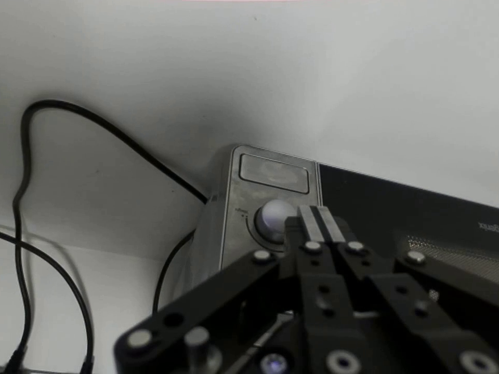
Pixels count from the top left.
Operator: How far does the flat plate extend at its longest? (in centimetres) Tell me briefly.
Robot: Maybe 6.0 cm.
Operator: Taking depth into account, what's the distance between the knob @ (274, 221) and the flat plate @ (275, 173)? (in centimetres) Tell me briefly.
Robot: Estimated: 5.4 cm.
Operator: The flat plate or the knob, farther from camera? Tell me briefly.
Robot: the flat plate
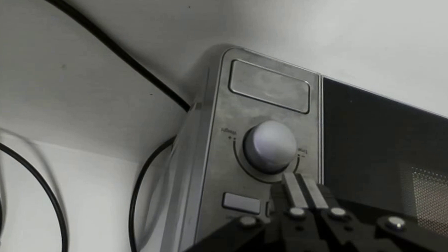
Operator: Taking depth into account, what's the distance between the control strip @ (228, 167) and the round dial @ (271, 146)? (in centimetres) Tell me briefly.
Robot: Estimated: 2.8 cm.
